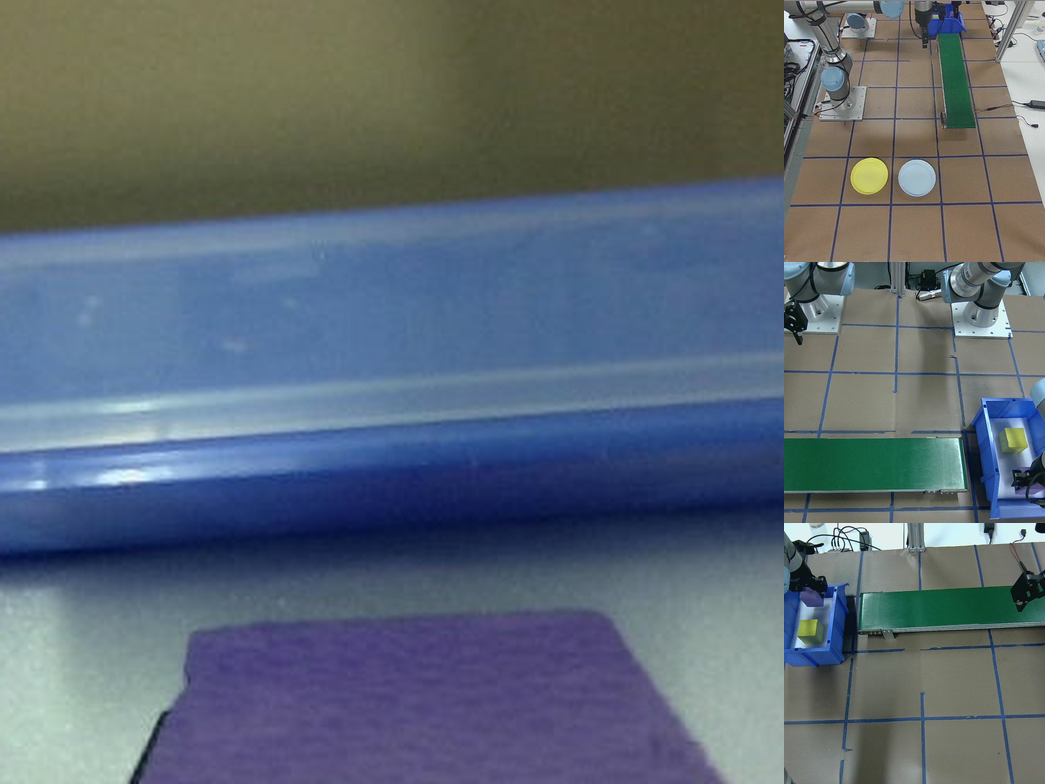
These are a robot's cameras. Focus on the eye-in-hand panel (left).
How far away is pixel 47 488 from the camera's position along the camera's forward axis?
0.126m

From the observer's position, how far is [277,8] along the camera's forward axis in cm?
18.6

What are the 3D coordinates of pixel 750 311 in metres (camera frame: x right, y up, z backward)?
(0.043, 0.010, -0.135)

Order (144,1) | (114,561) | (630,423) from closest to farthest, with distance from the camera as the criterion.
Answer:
1. (630,423)
2. (114,561)
3. (144,1)

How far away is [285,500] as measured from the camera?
0.141m

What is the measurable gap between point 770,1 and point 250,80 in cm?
9.1

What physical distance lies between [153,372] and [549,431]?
1.87 inches

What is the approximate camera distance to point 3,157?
186 millimetres

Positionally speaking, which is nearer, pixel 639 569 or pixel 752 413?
pixel 752 413

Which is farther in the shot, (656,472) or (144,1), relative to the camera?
(144,1)

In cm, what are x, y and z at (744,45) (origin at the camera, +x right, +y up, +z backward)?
(6.1, 6.0, -19.1)

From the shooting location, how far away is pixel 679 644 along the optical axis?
16.8 centimetres

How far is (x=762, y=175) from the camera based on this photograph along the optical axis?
0.194 m

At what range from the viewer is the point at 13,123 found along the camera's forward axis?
18.6cm

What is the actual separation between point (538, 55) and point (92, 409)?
107mm

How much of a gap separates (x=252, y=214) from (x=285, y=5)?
36mm

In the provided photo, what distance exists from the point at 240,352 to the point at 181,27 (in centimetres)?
8.2

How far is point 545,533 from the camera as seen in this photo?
0.167m

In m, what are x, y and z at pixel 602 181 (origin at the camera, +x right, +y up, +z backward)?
(0.037, 0.037, -0.192)

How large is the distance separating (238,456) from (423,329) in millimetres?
28

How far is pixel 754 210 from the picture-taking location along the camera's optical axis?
0.476ft

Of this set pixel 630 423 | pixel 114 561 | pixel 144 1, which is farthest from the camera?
pixel 144 1

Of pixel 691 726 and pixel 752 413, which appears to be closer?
pixel 752 413
